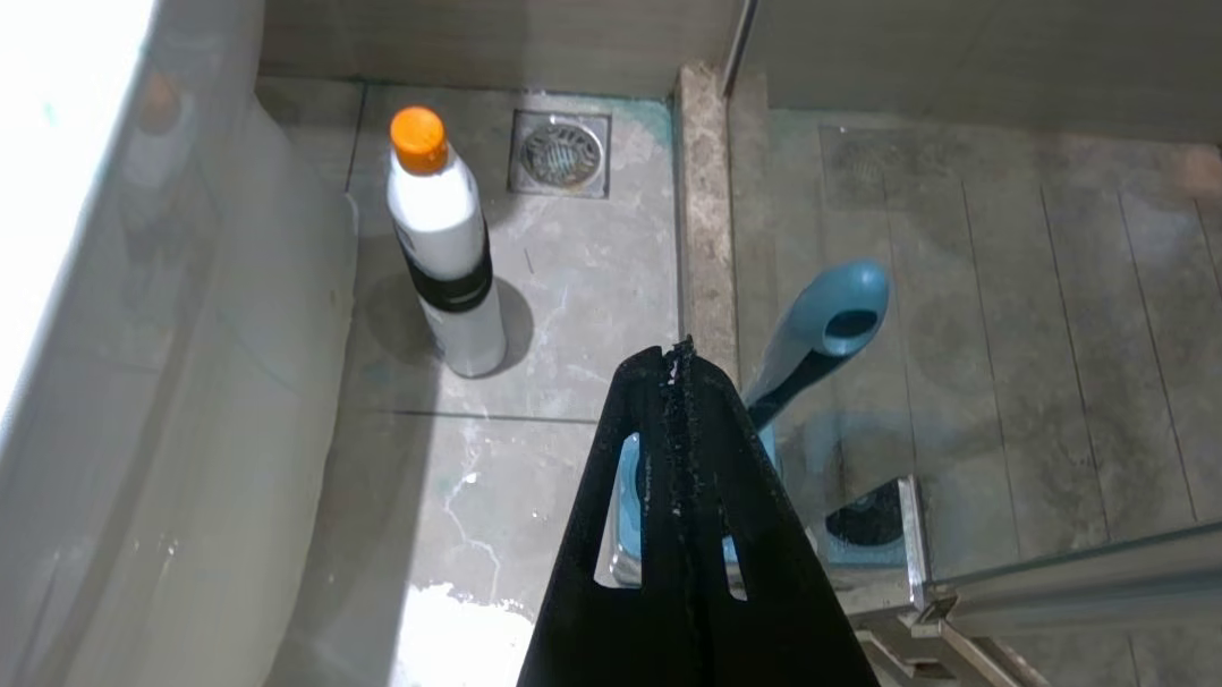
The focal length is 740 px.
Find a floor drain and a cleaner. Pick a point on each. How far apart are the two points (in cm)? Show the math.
Floor drain: at (561, 140), depth ≈ 75.7 cm
Cleaner: at (435, 208), depth ≈ 44.9 cm
Difference across the image ≈ 16.7 cm
Depth difference = 75.7 − 44.9 = 30.8 cm
Total distance = √(difference across the image² + depth difference²) = √(16.7² + 30.8²) = 35.0 cm
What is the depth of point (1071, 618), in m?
0.21
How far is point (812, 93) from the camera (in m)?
0.74
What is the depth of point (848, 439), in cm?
65.7
